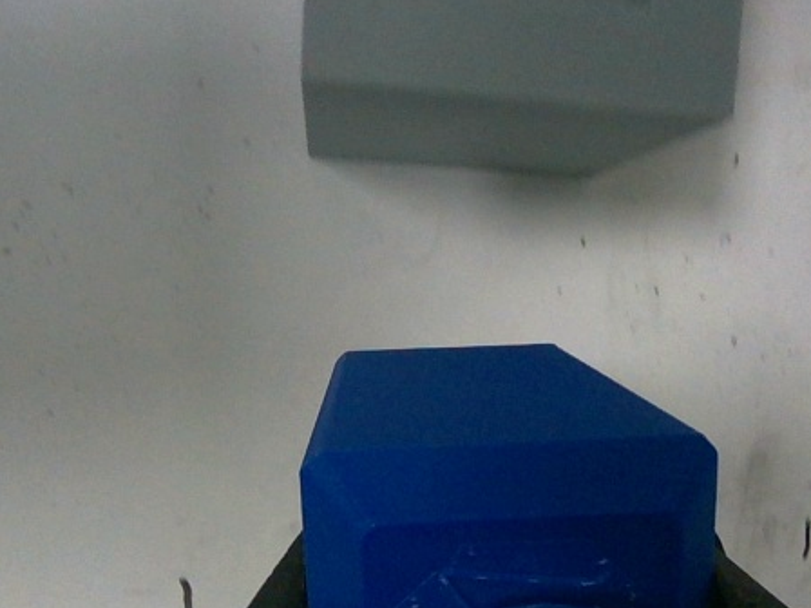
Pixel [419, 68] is 7.5 cm above the table.
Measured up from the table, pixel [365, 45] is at 7.5 cm.
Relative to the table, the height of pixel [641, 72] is 7.6 cm.
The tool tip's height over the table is 12.7 cm.
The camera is 22.3 cm above the table.
